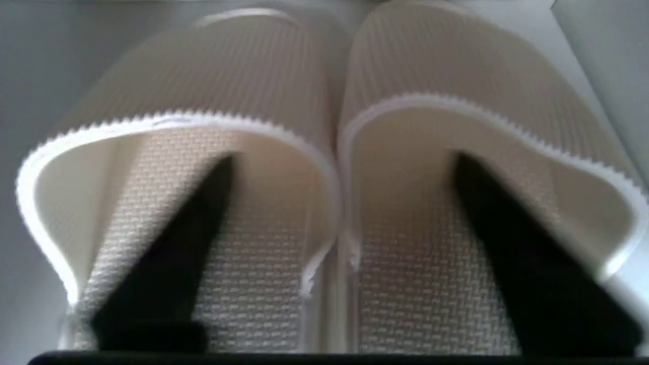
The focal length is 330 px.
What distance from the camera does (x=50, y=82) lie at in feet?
0.612
